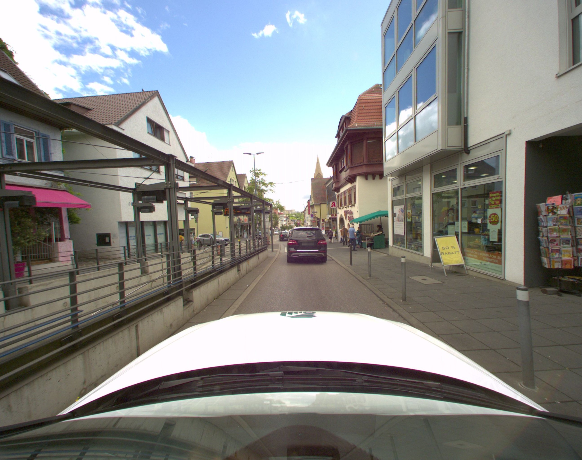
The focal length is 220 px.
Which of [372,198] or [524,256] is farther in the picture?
[372,198]

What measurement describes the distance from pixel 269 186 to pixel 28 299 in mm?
18042

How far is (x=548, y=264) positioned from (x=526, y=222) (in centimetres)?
90

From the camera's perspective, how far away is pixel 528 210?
4.66 meters

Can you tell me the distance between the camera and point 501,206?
5070 mm

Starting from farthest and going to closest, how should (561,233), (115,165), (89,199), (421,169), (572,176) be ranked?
(89,199) > (421,169) > (572,176) > (561,233) > (115,165)

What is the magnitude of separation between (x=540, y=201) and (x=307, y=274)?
595 cm

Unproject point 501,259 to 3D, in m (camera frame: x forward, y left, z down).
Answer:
(5.16, -4.90, 0.73)

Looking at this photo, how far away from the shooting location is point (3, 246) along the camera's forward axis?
8608 millimetres

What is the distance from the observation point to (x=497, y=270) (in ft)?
17.8

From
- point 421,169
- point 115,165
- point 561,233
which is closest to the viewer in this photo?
point 115,165

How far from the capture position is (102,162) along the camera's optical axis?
3593mm

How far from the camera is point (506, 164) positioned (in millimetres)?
4979

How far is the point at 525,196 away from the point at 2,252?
16864 millimetres

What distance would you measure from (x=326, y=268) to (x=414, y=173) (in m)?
5.21

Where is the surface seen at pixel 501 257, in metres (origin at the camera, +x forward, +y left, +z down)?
(5.15, -4.89, 0.66)

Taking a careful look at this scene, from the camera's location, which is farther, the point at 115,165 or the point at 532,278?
the point at 532,278

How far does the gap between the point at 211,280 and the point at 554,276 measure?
699cm

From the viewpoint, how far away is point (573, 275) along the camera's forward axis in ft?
14.8

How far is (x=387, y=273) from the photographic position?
705 cm

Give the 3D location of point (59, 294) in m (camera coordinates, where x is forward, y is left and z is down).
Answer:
(4.37, 4.73, 1.31)

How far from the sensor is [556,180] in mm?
4608

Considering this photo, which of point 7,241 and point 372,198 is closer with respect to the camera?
point 7,241
